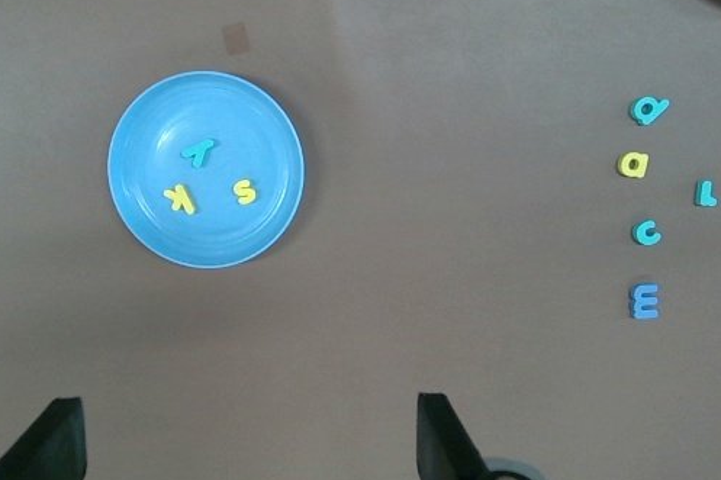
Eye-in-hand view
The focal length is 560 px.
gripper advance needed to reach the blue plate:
42 cm
